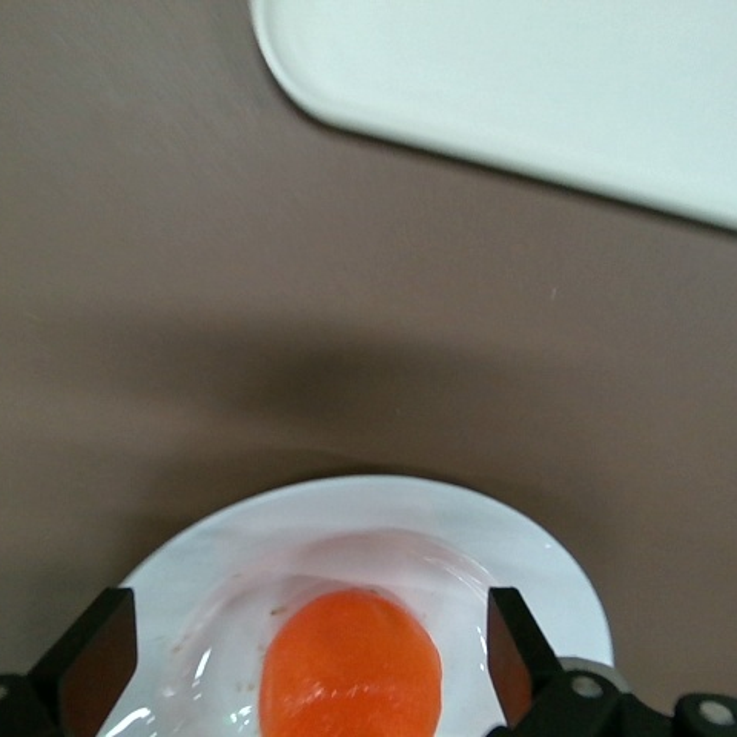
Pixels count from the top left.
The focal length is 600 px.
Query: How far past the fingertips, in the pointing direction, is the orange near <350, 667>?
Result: 4.9cm.
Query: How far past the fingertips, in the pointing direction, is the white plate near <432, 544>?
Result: 8.0cm.
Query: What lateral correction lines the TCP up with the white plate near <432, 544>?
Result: Right: 4.4cm.
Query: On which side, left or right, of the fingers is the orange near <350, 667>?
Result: Right.
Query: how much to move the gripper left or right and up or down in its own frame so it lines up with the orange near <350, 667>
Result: Right: 1.0cm and down: 5.0cm.
